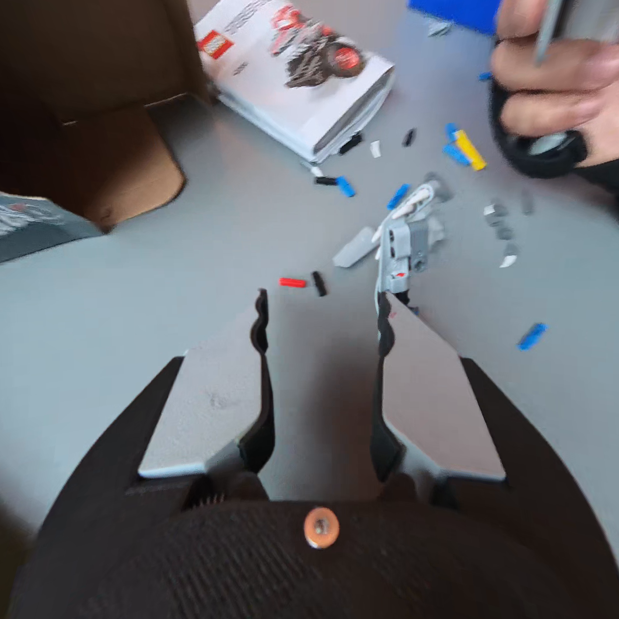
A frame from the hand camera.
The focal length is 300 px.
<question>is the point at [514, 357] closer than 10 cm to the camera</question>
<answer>no</answer>
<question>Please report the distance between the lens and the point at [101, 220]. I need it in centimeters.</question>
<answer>roughly 18.9 cm</answer>
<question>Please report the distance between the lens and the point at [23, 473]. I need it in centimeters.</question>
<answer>roughly 14.1 cm</answer>
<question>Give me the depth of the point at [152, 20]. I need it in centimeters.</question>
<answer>roughly 19.0 cm</answer>
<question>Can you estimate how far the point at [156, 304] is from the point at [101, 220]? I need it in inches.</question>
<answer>roughly 2.6 in</answer>
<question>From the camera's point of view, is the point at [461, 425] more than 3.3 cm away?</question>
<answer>yes</answer>
